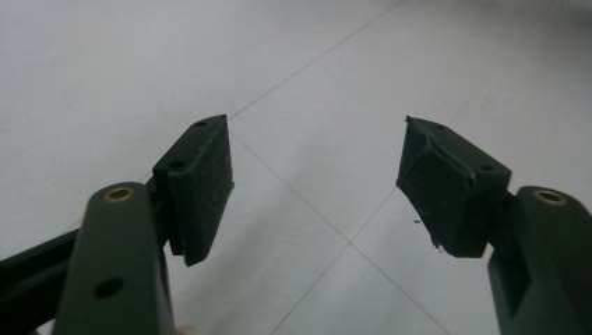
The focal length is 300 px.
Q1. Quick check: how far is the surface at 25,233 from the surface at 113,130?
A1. 6.0 cm

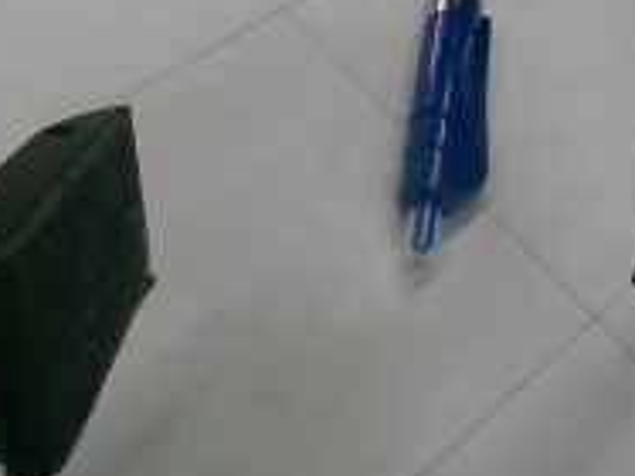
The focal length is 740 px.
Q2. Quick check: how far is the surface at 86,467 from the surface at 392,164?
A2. 7.7 cm

